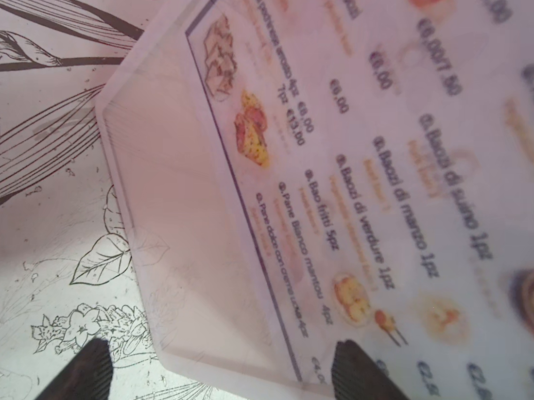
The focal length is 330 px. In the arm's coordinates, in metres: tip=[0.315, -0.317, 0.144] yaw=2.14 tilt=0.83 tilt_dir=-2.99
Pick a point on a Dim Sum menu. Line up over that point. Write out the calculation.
Dim Sum menu: pixel (442, 222)
Going straight down, the gripper lands at: (148, 313)
Gap right in the image: about 0.036 m
Gap up in the image: about 0.033 m
Image right, in the arm's axes = (cos(yaw), sin(yaw)) = (cos(2.14), sin(2.14)) = (-0.539, 0.842)
Image up, in the arm's axes = (-sin(yaw), cos(yaw)) = (-0.842, -0.539)
Move = gap right * image right + gap up * image up = 0.036 * (-0.539, 0.842) + 0.033 * (-0.842, -0.539) = (-0.047, 0.013) m
Goal = tip + move = (0.315, -0.317) + (-0.047, 0.013) = (0.268, -0.304) m
Distance to move = sqrt((-0.047)^2 + 0.013^2) = 0.049 m
Lined up before the move (within 0.02 m)? 0.049 >= 0.02, so no
